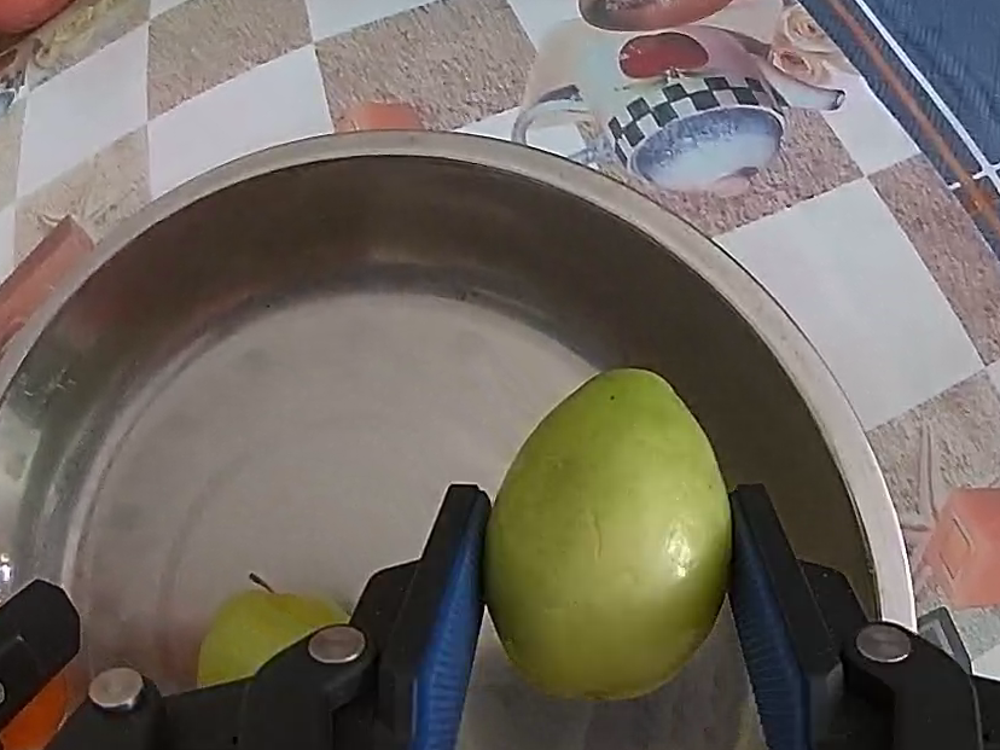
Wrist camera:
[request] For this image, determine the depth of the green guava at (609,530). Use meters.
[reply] ~0.096 m
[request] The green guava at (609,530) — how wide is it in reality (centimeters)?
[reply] ~3.5 cm
